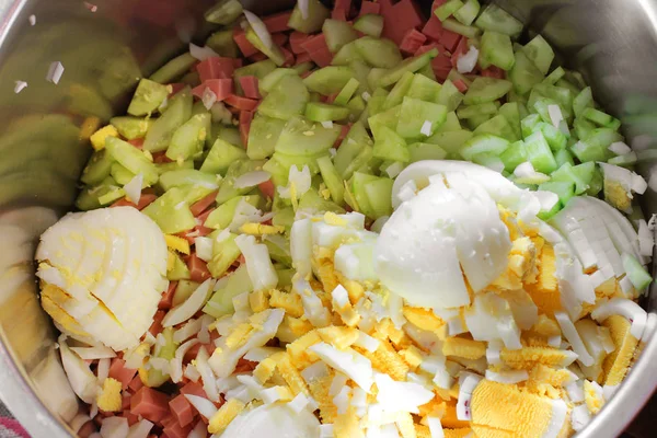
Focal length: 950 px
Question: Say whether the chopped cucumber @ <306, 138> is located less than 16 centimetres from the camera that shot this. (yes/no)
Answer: no

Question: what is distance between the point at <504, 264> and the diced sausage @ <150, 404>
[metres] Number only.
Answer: 0.124

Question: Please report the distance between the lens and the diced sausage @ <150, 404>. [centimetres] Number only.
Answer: 31.3

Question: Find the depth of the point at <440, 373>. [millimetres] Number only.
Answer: 291

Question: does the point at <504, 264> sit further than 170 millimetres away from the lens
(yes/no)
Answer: yes

